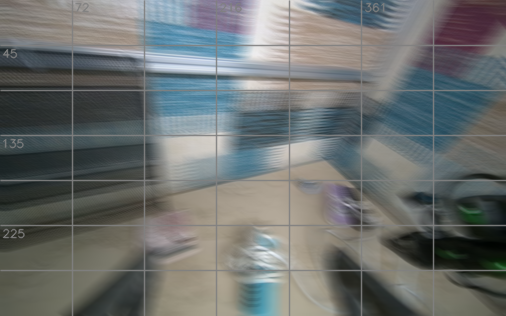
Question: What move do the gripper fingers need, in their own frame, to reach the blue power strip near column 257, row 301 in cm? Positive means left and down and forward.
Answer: [-2.5, 32.5, 13.1]

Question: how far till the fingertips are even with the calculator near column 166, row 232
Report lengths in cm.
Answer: 25.9

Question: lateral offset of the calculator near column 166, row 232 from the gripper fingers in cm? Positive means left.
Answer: 20.1

